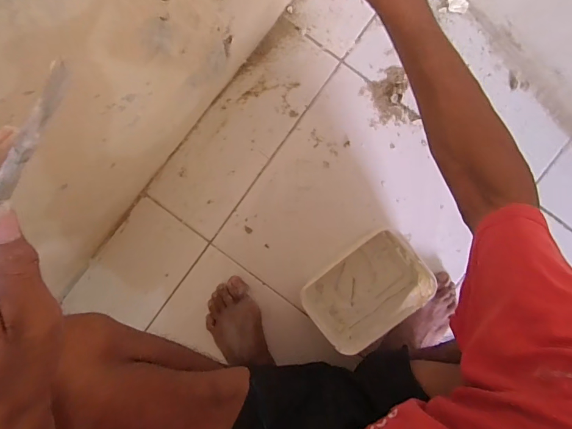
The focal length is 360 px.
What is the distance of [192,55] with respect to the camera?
19.20 inches

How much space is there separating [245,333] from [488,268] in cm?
44.7

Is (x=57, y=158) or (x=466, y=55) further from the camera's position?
(x=466, y=55)

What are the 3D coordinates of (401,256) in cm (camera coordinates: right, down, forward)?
(20.7, 7.6, 64.3)

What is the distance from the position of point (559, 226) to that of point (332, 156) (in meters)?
0.425

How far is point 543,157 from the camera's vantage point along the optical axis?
2.103 ft

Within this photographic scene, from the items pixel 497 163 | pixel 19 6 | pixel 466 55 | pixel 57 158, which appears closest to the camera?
pixel 19 6

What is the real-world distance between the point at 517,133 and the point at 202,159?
573 mm

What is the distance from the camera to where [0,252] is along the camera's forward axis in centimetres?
16.3

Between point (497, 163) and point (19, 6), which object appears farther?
point (497, 163)

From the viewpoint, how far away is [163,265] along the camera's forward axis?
0.685 metres

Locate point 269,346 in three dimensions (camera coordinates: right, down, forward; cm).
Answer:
(-3.0, 24.2, 66.1)

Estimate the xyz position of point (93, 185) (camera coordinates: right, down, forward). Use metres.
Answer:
(-0.273, -0.041, 0.518)

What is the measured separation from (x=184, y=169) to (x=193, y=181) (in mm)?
27

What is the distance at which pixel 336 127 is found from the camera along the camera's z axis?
643mm

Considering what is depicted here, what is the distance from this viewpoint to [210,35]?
0.493 m

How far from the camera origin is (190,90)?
563mm

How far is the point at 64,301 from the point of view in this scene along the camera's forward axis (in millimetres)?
695

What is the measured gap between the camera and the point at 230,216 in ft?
2.195

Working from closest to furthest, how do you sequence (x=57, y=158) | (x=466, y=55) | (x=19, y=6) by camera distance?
(x=19, y=6) → (x=57, y=158) → (x=466, y=55)

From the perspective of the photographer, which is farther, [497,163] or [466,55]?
[466,55]

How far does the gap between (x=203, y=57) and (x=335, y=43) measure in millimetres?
245

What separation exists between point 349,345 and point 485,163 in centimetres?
39.2
